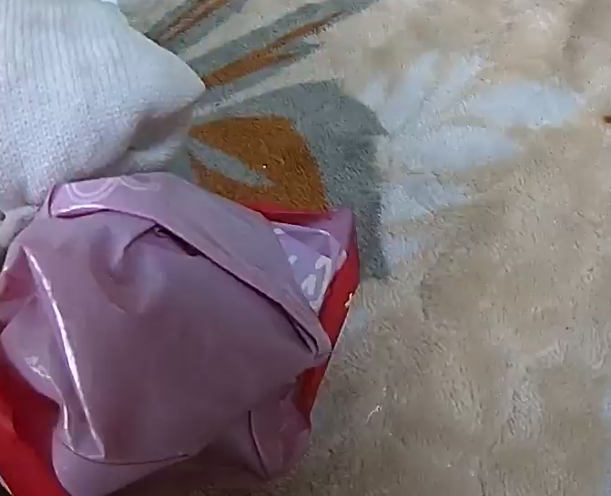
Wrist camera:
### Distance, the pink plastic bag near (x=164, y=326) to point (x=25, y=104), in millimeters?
38 mm

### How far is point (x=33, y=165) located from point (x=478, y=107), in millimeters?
110 mm

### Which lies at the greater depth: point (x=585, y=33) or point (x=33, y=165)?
point (x=585, y=33)

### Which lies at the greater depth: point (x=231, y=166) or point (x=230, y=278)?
point (x=231, y=166)

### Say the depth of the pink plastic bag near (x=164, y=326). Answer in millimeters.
69 mm

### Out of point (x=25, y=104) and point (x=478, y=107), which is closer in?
point (x=25, y=104)

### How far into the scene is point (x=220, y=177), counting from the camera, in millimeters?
143 mm

